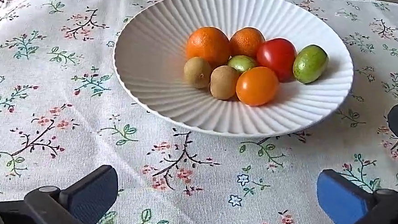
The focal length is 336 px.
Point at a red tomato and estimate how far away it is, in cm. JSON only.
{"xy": [276, 56], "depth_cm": 28.2}
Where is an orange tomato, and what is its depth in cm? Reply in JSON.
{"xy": [257, 85], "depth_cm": 25.8}
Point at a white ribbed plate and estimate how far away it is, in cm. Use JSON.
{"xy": [156, 38], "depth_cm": 31.2}
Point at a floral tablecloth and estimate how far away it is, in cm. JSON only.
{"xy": [48, 146], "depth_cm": 23.8}
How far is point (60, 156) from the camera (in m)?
0.234
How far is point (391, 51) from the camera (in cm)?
38.4
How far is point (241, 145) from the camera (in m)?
0.255
